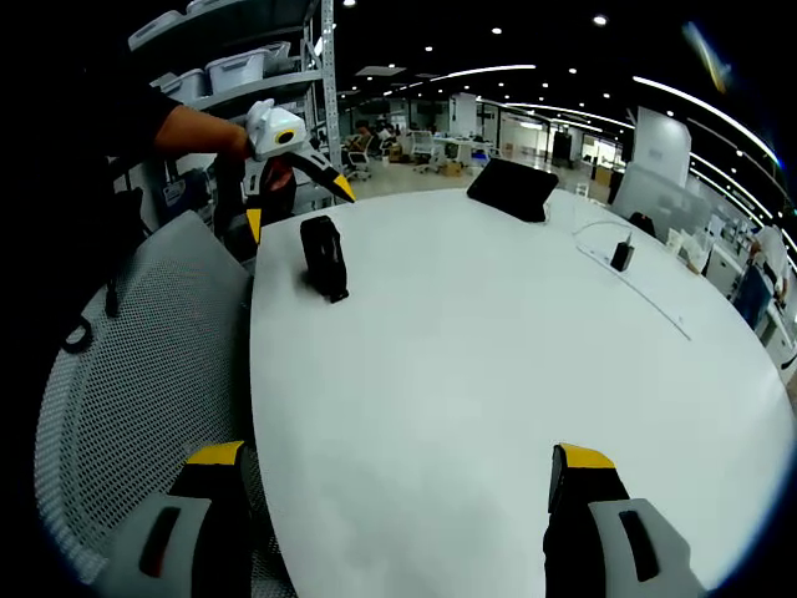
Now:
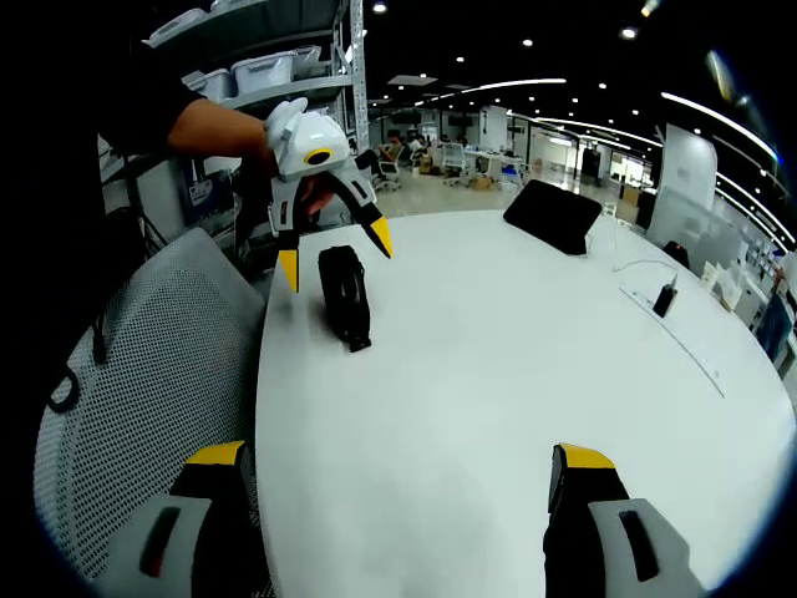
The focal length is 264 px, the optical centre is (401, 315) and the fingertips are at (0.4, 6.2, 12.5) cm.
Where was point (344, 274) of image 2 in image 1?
[323, 238]
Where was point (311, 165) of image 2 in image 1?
[280, 144]
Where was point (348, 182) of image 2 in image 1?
[308, 156]
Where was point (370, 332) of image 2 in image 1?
[347, 285]
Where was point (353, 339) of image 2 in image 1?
[332, 292]
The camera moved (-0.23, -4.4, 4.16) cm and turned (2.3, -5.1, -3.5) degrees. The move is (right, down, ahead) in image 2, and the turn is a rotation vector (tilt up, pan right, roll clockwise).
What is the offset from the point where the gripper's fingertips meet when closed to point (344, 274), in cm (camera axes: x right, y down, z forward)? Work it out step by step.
Match in image 1: (323, 238)
Lens distortion: too large to triangulate
Estimated depth ≈ 27.7 cm
Right of the camera ≈ -6.1 cm
Down from the camera ≈ -4.4 cm
Offset = (right, down, depth) − fingertips = (-6.1, -4.4, 27.7) − (0.4, 6.2, 12.5) = (-6.5, -10.6, 15.2) cm
Between the fingers? no
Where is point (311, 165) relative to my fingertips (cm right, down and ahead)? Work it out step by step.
Match in image 1: (280, 144)
Lens distortion: too large to triangulate
Estimated depth ≈ 22.3 cm
Right of the camera ≈ -9.0 cm
Down from the camera ≈ -15.1 cm
Offset = (right, down, depth) − fingertips = (-9.0, -15.1, 22.3) − (0.4, 6.2, 12.5) = (-9.4, -21.3, 9.8) cm
Between the fingers? no
